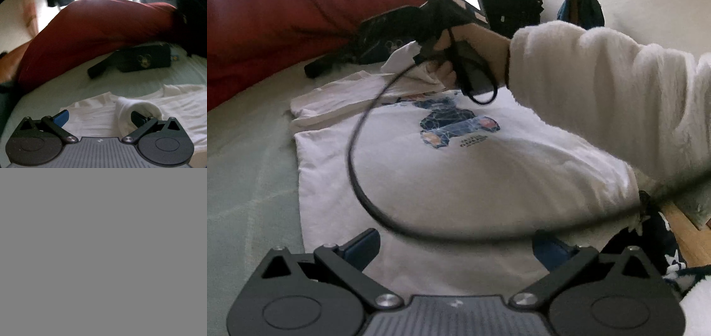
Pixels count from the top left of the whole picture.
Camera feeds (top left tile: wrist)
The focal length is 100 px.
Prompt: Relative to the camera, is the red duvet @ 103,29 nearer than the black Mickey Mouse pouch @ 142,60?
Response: No

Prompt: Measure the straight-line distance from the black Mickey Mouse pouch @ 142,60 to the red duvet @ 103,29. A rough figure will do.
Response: About 30cm

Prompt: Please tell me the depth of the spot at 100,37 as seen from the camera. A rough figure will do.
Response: About 48cm

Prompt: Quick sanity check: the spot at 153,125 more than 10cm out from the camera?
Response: No

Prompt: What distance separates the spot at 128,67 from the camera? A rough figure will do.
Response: About 32cm

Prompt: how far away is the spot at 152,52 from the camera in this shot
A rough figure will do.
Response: About 26cm

